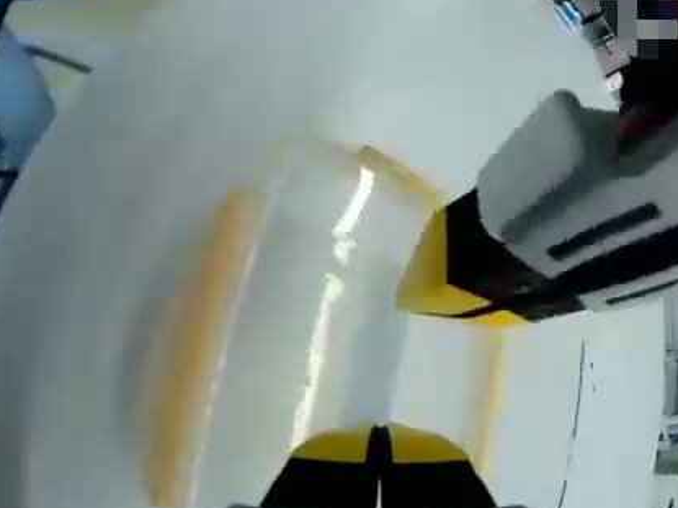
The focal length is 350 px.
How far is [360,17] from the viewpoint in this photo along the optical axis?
29.6 centimetres

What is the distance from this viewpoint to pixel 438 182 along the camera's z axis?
277mm

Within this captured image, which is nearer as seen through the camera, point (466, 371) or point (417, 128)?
point (466, 371)

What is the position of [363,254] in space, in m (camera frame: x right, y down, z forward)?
(0.016, 0.000, 0.225)

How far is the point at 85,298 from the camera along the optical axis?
0.144m

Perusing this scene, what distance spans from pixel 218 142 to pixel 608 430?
591mm

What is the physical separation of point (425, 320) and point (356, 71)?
216 mm

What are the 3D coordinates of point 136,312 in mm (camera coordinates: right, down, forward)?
(-107, 28, 155)

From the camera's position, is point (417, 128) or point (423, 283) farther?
point (417, 128)

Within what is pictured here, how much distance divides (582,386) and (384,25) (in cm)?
47.8

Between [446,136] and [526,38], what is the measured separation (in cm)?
50.9

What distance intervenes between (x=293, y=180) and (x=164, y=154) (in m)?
0.084

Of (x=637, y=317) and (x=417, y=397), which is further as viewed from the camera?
(x=637, y=317)

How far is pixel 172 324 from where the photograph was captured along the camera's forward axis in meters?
0.163

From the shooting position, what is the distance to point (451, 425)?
0.223 m

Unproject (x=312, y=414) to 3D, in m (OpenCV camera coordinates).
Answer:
(-0.017, 0.091, 0.182)

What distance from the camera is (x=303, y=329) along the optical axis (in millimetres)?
194

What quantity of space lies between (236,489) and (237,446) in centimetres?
2.6

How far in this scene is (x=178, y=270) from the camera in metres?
0.172

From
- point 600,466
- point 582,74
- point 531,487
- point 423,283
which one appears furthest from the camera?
point 582,74

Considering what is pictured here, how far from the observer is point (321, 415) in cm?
18.4

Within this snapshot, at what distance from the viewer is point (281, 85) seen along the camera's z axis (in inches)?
9.08

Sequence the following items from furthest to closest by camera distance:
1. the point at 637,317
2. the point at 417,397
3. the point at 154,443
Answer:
the point at 637,317, the point at 417,397, the point at 154,443
